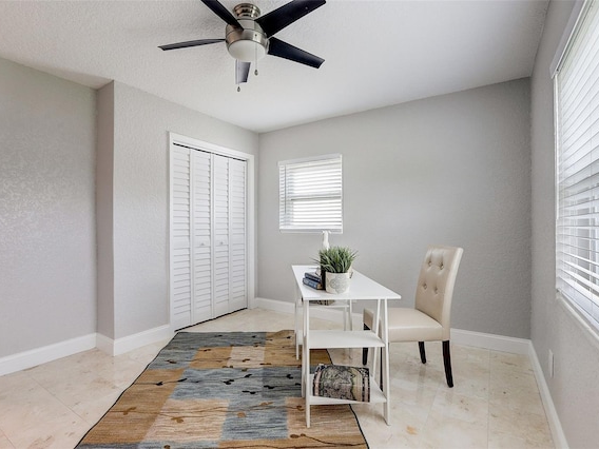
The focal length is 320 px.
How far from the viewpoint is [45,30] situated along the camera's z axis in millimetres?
2027

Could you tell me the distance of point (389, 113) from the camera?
335cm

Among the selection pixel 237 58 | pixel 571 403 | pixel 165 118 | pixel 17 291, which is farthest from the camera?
pixel 165 118

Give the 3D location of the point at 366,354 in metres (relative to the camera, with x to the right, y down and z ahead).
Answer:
(0.54, 1.05, 2.55)

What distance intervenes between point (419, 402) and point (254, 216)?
2921mm

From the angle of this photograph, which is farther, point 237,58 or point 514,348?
point 514,348

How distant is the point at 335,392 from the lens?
1.75 m

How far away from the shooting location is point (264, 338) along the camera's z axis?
310cm

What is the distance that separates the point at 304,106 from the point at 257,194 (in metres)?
1.41

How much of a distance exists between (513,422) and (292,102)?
3.07 metres

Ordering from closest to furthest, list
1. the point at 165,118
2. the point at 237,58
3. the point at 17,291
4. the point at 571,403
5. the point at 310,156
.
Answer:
the point at 571,403 → the point at 237,58 → the point at 17,291 → the point at 165,118 → the point at 310,156

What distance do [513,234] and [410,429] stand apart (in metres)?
1.92

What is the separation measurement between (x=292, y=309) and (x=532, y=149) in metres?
2.96

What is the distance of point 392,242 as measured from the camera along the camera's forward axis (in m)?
3.33

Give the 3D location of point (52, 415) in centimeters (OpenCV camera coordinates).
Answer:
(-148, 114, 184)

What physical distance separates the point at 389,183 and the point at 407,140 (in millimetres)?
468

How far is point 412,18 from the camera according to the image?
196 cm

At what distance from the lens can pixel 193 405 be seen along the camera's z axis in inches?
76.3

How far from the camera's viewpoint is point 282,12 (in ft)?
5.38

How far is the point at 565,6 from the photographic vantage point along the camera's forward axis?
1.53m

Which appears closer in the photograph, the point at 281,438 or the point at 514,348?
the point at 281,438

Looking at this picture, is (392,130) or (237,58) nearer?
(237,58)

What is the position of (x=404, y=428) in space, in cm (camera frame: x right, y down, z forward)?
(58, 113, 176)
